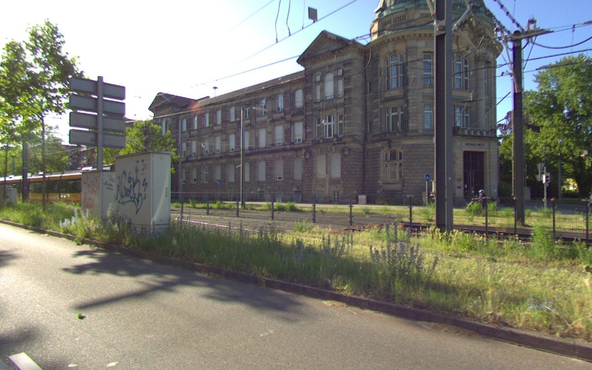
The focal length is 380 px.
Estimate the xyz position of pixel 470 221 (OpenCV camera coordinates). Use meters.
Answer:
(7.38, 1.49, 16.09)

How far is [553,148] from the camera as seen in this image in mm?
65545

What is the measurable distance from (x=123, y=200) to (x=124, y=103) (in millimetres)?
5630

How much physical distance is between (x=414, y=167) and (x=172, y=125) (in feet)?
155

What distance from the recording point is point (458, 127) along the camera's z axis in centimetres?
3725

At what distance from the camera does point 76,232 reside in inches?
440

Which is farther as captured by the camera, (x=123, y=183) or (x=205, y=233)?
(x=123, y=183)

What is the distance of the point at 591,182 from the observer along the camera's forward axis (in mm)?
57316

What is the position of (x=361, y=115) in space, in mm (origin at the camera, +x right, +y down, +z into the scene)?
(7441, -7613, 42933)

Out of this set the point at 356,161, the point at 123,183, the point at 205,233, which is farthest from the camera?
the point at 356,161

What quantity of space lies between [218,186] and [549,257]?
56286 mm

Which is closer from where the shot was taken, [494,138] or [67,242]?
[67,242]

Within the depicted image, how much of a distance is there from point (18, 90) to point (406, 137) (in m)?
31.9

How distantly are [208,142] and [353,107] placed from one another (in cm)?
2914

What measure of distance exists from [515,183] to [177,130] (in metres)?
63.2

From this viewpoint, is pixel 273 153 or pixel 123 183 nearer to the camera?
pixel 123 183

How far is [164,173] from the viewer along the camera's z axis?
9108 millimetres

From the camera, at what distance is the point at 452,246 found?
28.7ft

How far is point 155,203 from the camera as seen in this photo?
8.95 metres

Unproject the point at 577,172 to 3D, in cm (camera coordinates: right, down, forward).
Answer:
(4452, -194, 5979)

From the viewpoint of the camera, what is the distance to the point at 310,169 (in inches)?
1804

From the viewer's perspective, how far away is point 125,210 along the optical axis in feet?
32.1

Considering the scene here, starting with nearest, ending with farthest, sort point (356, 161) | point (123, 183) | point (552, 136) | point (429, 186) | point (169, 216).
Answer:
point (169, 216), point (123, 183), point (429, 186), point (356, 161), point (552, 136)
